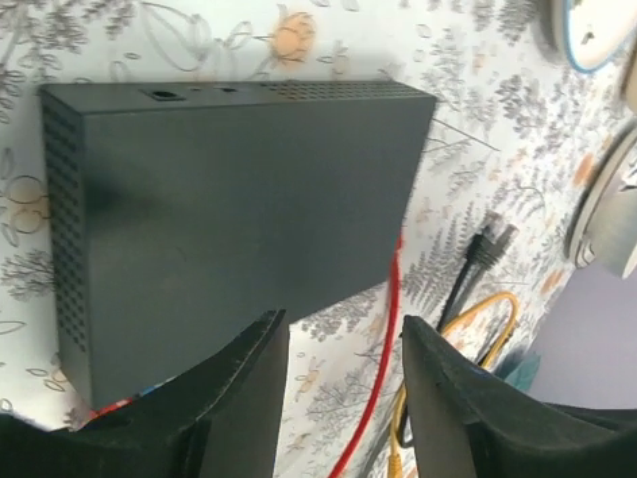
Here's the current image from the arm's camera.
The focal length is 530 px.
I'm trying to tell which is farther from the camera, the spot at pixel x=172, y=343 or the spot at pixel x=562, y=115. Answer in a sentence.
The spot at pixel x=562, y=115 lies farther out.
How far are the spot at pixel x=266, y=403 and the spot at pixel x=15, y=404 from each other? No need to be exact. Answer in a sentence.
My estimate is 12 centimeters.
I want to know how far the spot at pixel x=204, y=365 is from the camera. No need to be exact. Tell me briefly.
Close to 10 centimeters.
